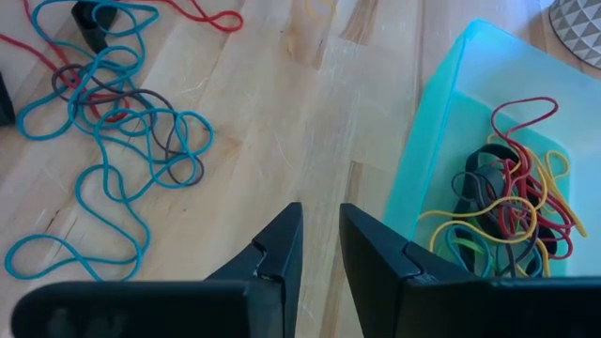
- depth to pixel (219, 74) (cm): 25.6
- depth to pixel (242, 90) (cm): 25.6
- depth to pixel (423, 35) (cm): 33.0
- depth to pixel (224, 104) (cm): 24.7
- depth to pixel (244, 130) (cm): 24.3
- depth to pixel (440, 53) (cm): 32.6
